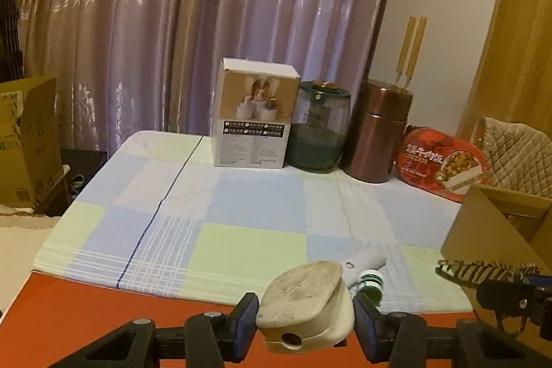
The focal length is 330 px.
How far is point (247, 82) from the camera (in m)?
0.497
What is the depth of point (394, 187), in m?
0.646
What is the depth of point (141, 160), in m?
0.538
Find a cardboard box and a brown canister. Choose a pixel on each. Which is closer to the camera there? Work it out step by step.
Cardboard box: at (255, 94), depth ~ 51.2 cm
Brown canister: at (379, 119), depth ~ 58.5 cm
Compare the depths: 51.2 < 58.5
Closer to the camera: cardboard box
